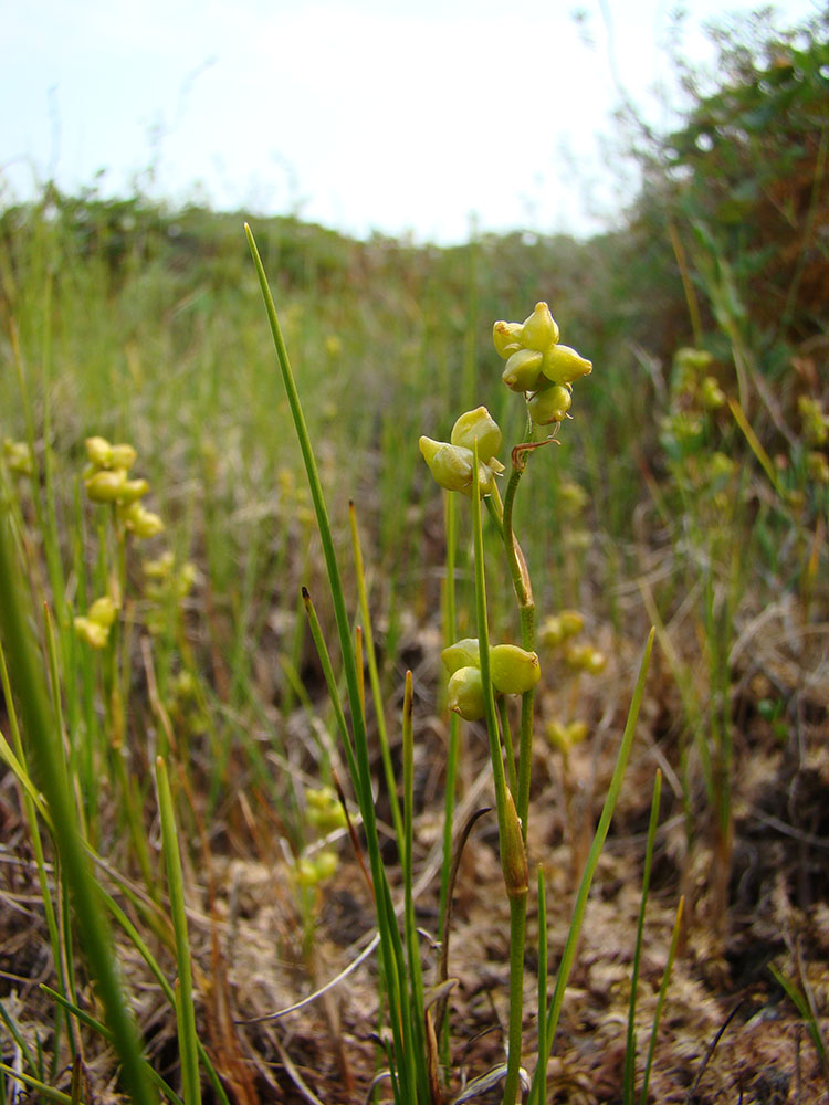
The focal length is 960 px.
Distance, the thin green stem at (375, 675) to the flower cluster at (539, 365), in centimeters? Answer in JSON.
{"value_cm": 5.6}

Edge to edge, how wide is the flower cluster at (539, 365), in centimeters? Answer in JSON.
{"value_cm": 1.2}

